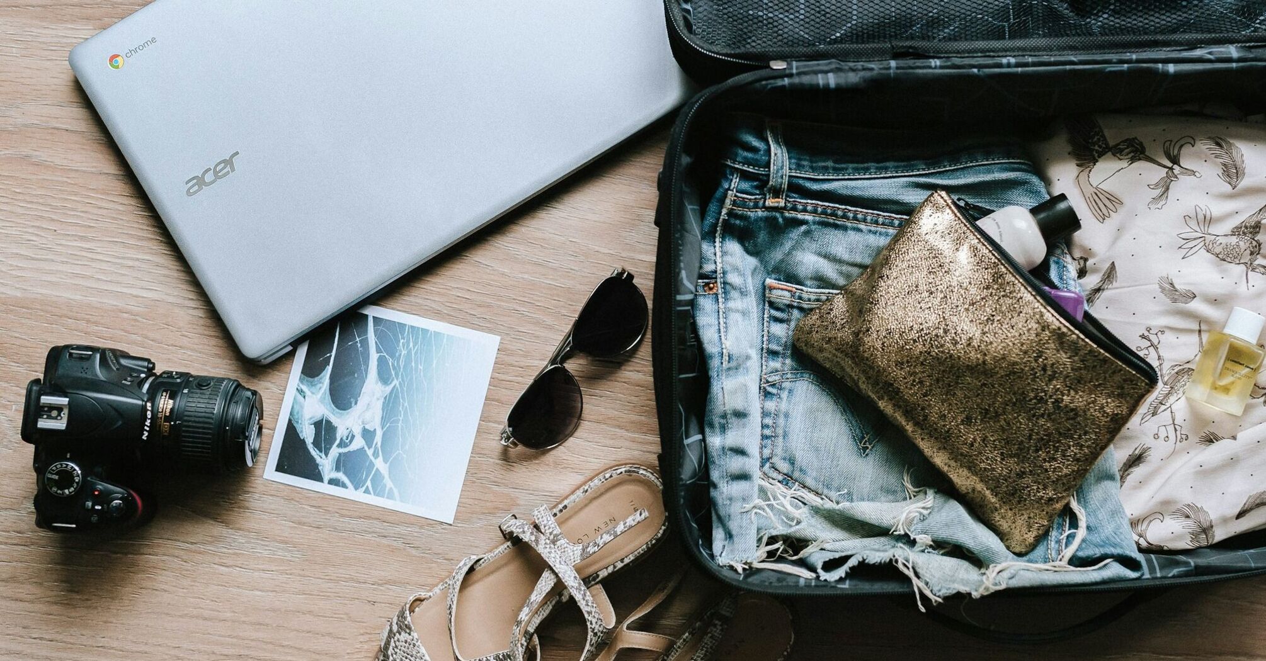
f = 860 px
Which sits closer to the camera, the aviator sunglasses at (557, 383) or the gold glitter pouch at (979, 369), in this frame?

gold glitter pouch

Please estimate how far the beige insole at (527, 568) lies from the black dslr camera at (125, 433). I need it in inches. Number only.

10.6

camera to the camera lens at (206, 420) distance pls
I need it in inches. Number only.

20.8

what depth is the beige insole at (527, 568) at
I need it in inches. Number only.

23.8

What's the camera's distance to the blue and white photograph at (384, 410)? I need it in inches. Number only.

23.3

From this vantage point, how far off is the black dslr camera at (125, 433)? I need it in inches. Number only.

20.6

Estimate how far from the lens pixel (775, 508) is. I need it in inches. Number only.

22.0

